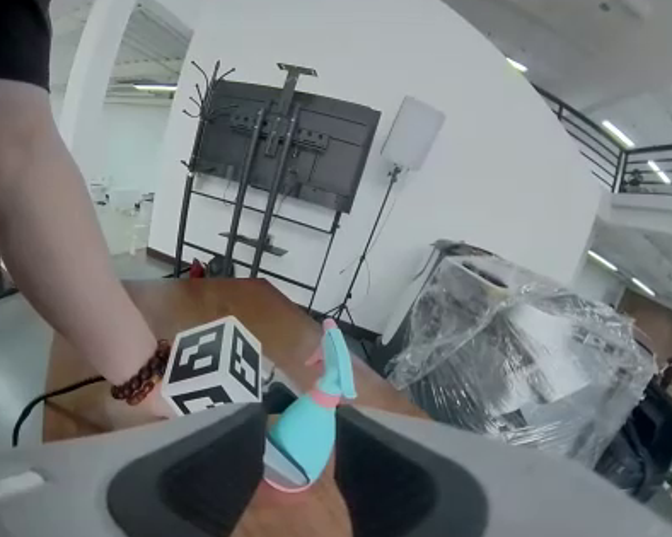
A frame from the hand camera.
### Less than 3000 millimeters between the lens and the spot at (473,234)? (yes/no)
Yes

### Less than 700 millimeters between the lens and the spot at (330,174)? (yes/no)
No

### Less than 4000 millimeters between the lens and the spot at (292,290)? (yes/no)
Yes

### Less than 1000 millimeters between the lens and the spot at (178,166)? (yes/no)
No

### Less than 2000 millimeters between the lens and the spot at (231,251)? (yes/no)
Yes

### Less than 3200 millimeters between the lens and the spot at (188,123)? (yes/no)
Yes

